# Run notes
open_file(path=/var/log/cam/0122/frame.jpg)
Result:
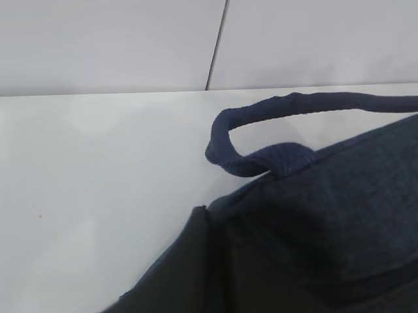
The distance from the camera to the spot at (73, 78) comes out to 34.7 cm.
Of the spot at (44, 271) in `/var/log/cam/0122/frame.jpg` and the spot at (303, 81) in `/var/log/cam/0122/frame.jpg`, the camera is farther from the spot at (303, 81) in `/var/log/cam/0122/frame.jpg`.
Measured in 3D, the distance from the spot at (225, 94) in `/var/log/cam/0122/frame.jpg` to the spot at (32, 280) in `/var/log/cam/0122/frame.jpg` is 27.2 cm.
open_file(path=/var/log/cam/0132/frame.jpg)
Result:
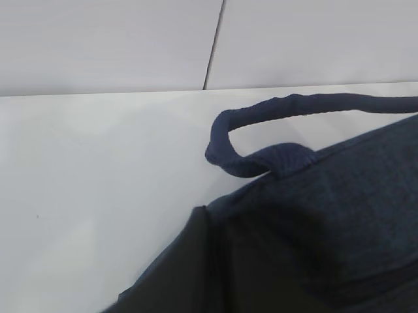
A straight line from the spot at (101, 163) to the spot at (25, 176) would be 6.2 cm long.
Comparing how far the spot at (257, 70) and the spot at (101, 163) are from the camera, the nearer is the spot at (101, 163).
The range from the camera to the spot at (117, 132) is 32.8 cm.
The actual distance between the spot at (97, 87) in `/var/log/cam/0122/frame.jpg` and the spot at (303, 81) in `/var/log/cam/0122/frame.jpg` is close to 26.7 cm.
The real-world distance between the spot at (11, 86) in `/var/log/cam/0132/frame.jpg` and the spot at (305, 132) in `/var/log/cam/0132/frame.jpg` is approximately 32.8 cm.
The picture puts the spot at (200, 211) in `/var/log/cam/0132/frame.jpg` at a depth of 11.1 cm.
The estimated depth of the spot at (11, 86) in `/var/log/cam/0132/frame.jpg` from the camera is 33.4 cm.
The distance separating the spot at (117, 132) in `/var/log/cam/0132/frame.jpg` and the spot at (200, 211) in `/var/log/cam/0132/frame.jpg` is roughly 23.8 cm.
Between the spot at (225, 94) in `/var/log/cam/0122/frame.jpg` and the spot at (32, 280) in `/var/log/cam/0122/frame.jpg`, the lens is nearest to the spot at (32, 280) in `/var/log/cam/0122/frame.jpg`.
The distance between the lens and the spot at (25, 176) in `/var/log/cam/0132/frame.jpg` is 28.1 cm.
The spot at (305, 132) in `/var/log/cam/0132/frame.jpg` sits 38.9 cm from the camera.
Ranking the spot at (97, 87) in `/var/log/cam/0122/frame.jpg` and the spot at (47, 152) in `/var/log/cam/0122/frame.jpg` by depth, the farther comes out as the spot at (97, 87) in `/var/log/cam/0122/frame.jpg`.
